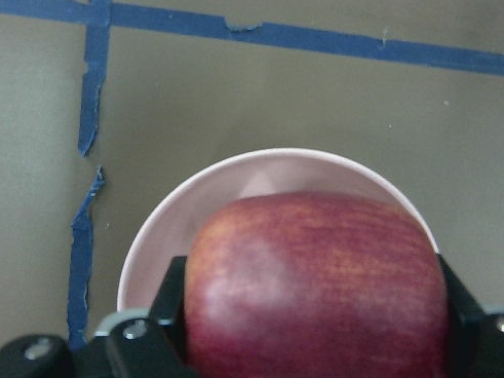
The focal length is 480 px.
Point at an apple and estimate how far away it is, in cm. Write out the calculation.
Position in the image: (315, 296)
Endpoints: (185, 301), (446, 301)
Span in pixels = 446 - 185 = 261 px
True span ≈ 6.5 cm
Depth = focal length · true span / span in pixels = 480 · 6.5 / 261 = 12.0 cm
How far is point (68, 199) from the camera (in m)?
0.22
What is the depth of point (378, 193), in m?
0.20
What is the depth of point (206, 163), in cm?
21.8
